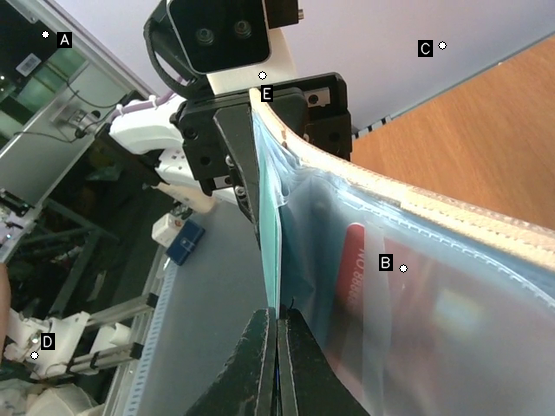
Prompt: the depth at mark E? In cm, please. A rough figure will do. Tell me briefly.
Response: Mark E lies at roughly 19 cm from the camera.

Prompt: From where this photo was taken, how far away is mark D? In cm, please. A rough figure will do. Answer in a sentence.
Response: The distance from the camera to mark D comes out to 83 cm.

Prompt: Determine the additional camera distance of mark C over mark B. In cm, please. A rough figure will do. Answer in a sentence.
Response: Along the optical axis, mark C is offset behind mark B by 52 cm.

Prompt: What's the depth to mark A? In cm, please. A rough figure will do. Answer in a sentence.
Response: In this image, the depth of mark A is roughly 70 cm.

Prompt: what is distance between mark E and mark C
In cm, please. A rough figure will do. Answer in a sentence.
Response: The distance from mark E to mark C is 55 cm.

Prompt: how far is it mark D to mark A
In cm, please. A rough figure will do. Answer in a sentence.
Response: The distance separating mark D and mark A is roughly 75 cm.

